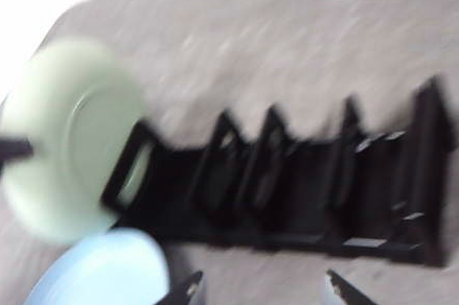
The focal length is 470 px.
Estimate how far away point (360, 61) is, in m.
0.497
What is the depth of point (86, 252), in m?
0.512
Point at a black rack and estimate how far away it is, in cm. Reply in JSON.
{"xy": [358, 193], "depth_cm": 40.2}
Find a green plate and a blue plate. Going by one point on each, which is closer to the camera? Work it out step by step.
Green plate: at (74, 103), depth ≈ 40.5 cm
Blue plate: at (112, 276), depth ≈ 49.8 cm
Depths: 40.5 < 49.8
Closer to the camera: green plate
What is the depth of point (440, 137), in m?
0.354
